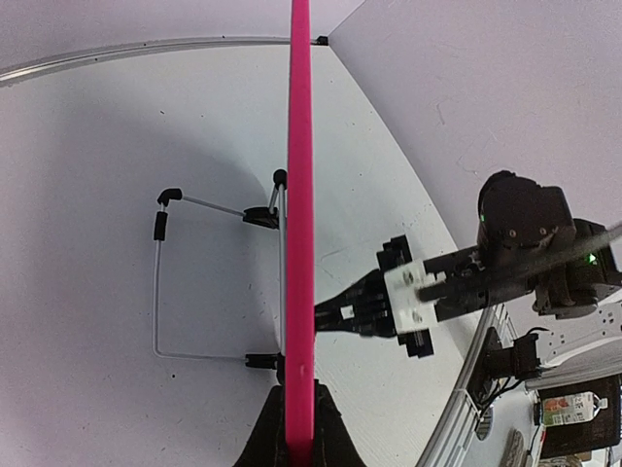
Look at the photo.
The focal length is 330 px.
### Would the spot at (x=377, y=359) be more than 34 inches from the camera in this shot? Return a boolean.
false

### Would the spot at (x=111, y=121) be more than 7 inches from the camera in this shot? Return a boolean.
true

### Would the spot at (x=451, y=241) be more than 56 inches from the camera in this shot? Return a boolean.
false

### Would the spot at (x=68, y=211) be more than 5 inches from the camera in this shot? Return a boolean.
true

